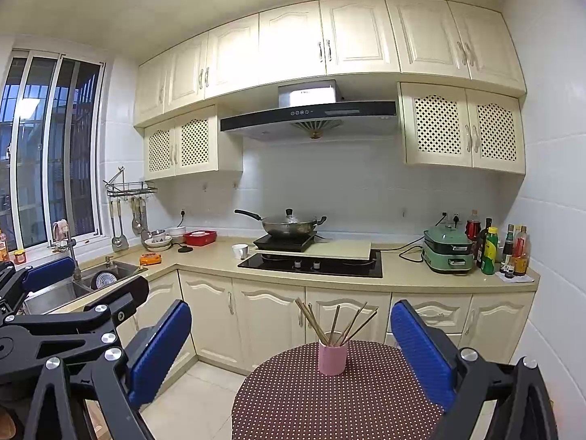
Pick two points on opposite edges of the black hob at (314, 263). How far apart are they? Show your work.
Actual size ~ 75.1 cm
Opposite edges: (240, 263), (381, 263)
Apparent size = 381 - 240 = 141 px
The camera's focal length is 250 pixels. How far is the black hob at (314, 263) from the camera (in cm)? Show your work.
Distance = focal length * actual size / apparent size = 250 * 75.1 / 141 = 133.2 cm
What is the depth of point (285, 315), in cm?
119.3
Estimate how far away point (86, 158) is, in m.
1.23
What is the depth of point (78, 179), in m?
1.20
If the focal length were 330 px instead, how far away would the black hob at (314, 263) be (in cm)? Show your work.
Distance = focal length * actual size / apparent size = 330 * 75.1 / 141 = 175.8 cm
